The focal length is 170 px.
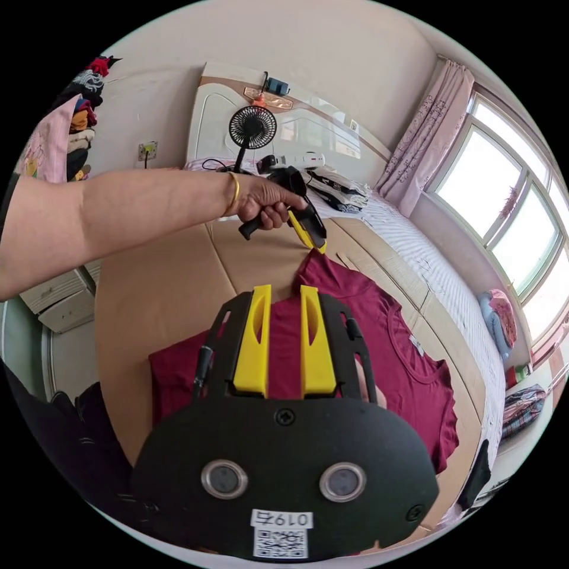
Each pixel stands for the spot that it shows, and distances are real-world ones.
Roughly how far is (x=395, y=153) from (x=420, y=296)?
2053mm

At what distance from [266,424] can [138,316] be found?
0.970ft

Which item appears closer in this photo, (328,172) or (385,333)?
(385,333)

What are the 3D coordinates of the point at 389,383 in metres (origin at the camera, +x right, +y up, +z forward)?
(0.217, -0.196, 0.269)

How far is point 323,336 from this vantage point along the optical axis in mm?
79

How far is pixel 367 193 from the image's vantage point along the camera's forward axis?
34.09 inches

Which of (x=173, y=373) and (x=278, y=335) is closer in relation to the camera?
(x=173, y=373)

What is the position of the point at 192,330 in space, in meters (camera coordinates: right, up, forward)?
(-0.144, -0.068, 0.238)

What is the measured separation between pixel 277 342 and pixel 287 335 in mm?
25

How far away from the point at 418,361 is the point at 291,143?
135.6 cm

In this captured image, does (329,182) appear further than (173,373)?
Yes

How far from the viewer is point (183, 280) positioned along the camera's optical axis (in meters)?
0.287

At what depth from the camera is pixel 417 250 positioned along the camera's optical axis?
40.80 inches

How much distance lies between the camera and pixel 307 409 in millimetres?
46

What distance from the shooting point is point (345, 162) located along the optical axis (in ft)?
4.184

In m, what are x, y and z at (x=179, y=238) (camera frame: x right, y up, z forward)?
(-0.252, 0.119, 0.349)

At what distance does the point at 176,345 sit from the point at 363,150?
206.2 centimetres

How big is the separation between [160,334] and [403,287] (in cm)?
73.9

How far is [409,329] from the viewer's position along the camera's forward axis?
0.397m

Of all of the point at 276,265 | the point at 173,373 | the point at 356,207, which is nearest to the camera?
the point at 173,373

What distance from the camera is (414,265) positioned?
807 mm

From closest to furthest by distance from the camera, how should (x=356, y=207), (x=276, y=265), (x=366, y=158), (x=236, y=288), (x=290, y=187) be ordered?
(x=290, y=187), (x=236, y=288), (x=276, y=265), (x=356, y=207), (x=366, y=158)

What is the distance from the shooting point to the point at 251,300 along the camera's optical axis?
0.331ft
